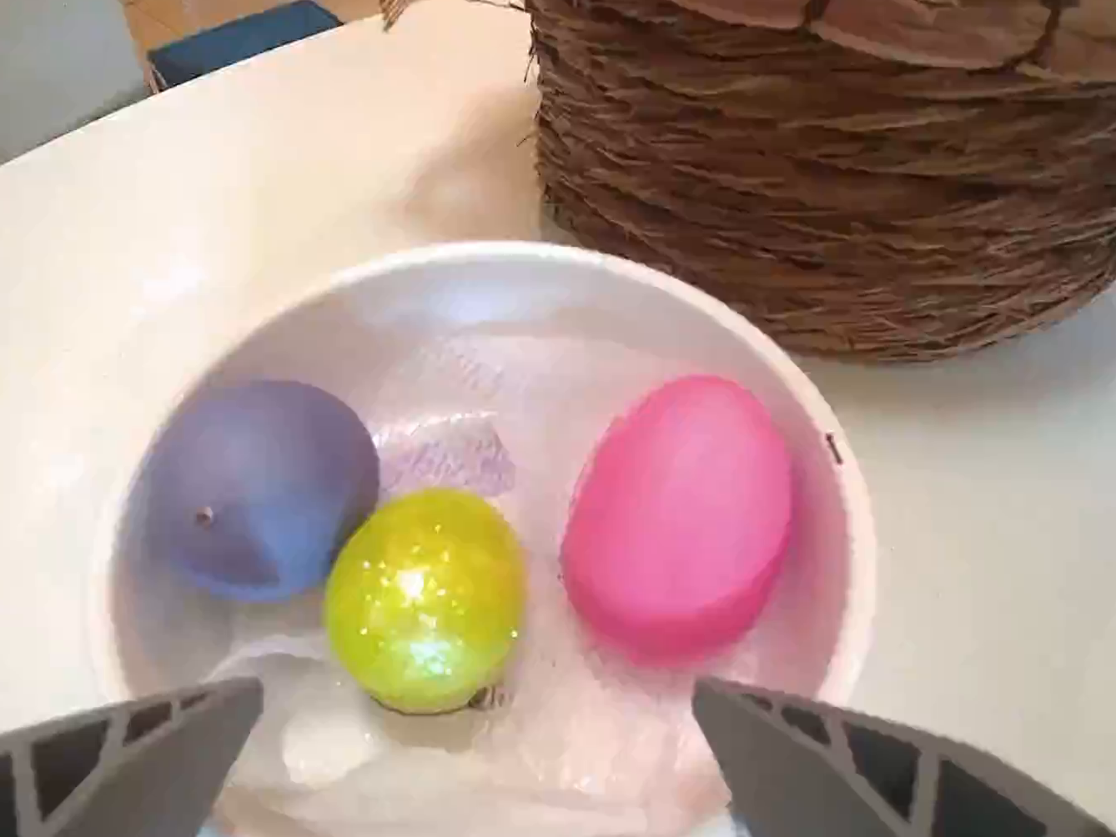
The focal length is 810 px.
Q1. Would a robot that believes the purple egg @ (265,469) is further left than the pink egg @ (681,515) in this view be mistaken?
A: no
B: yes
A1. A

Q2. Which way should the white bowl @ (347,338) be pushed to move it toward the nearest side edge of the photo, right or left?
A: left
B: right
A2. A

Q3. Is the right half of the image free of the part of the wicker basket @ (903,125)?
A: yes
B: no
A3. B

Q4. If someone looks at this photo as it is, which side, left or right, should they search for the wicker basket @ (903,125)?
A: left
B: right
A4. B

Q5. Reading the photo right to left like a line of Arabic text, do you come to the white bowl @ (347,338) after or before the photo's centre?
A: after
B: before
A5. A

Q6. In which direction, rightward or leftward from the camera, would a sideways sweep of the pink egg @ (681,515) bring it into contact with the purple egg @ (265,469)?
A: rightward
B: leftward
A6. B

